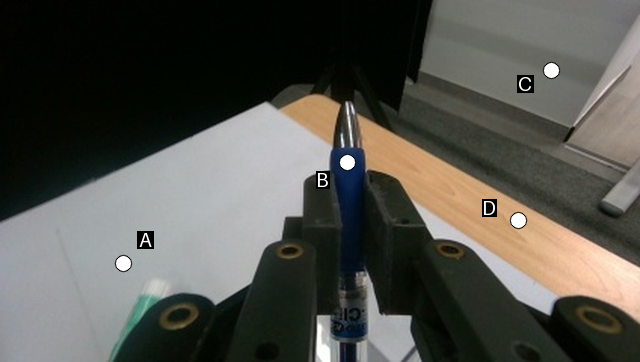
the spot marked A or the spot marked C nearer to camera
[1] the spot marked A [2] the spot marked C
[1] the spot marked A
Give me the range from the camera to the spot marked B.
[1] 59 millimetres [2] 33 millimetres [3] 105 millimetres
[3] 105 millimetres
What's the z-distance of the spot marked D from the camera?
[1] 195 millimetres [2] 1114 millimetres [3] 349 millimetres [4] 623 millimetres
[3] 349 millimetres
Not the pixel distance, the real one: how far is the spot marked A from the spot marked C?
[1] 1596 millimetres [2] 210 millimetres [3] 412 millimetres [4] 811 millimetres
[1] 1596 millimetres
